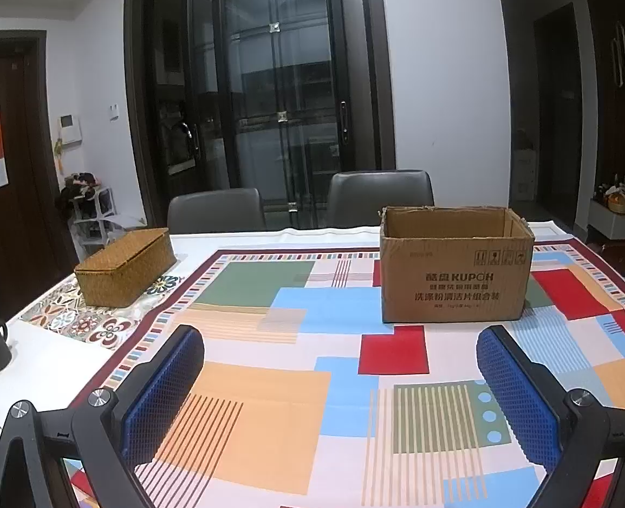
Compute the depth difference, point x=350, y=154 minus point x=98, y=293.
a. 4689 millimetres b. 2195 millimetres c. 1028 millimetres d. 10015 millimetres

c

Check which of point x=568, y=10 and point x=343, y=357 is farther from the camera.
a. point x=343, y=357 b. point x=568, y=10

b

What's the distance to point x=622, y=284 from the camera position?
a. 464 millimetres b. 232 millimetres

a

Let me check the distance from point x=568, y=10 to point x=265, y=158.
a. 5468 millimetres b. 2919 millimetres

b

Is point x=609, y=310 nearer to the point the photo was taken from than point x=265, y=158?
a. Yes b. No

a

